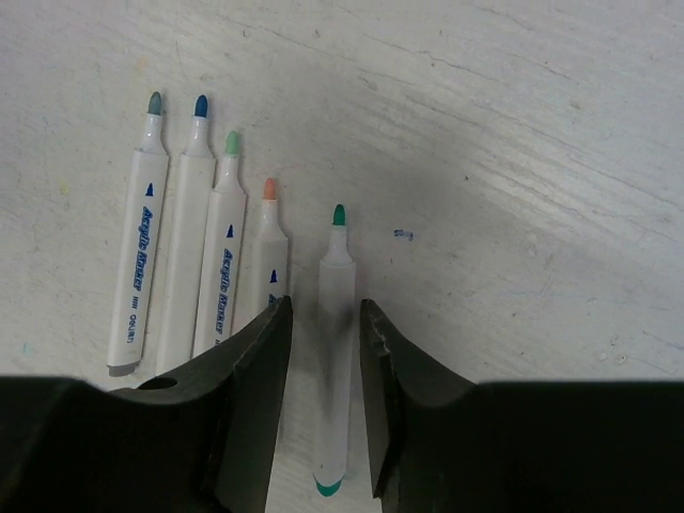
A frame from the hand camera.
Pick the farther one: the spot at column 312, row 475 or the spot at column 597, row 134. The spot at column 312, row 475 is farther.
Which is farther out, the spot at column 231, row 231 or the spot at column 67, row 424? That's the spot at column 231, row 231.
Find the depth of the spot at column 579, row 254. It's about 134 mm away.
In three-dimensional space, how far apart are the spot at column 579, row 254 and the spot at column 384, row 90? Best guess: 83 mm.
Find the distance between the spot at column 384, row 90 and the camera. Estimated at 135 mm.
Less than 80 mm between the lens and the spot at column 170, row 133? Reply YES or NO. NO
